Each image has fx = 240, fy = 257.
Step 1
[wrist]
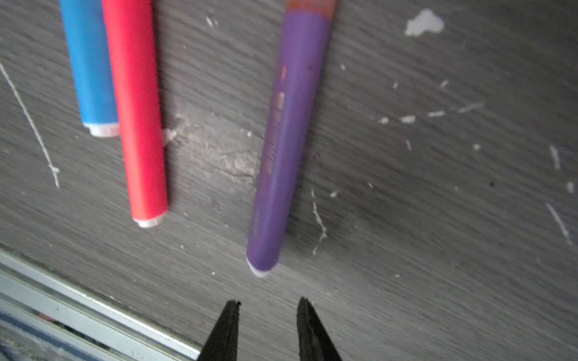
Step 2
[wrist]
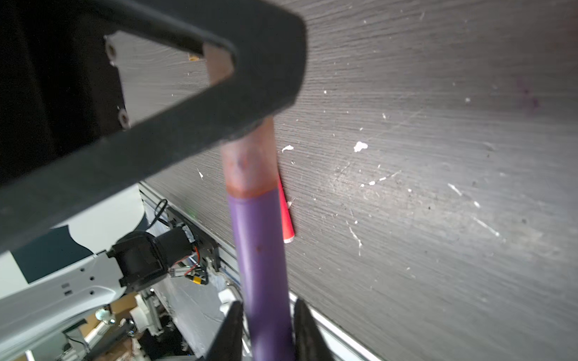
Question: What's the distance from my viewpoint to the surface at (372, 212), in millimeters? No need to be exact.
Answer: 200 mm

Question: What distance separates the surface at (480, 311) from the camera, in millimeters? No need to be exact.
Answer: 171 mm

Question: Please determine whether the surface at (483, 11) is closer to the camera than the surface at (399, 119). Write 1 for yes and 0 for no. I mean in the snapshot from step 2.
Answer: 1

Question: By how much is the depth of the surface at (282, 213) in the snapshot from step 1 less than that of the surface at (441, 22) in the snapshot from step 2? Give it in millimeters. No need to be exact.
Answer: 40 mm

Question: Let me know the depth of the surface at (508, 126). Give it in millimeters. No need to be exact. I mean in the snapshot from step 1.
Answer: 89 mm

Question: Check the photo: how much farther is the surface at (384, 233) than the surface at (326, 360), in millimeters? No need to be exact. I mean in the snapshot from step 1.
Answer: 43 mm

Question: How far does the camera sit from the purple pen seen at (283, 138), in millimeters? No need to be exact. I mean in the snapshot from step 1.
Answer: 86 mm

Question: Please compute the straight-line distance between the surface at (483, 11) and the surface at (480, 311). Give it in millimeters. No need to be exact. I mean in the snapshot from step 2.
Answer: 170 mm

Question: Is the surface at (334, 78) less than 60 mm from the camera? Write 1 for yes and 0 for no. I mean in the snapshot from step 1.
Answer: 0

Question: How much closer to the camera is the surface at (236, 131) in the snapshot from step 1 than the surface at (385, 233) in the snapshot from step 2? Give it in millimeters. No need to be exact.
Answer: 100 mm

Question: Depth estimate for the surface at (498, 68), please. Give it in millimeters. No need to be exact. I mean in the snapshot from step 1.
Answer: 83 mm

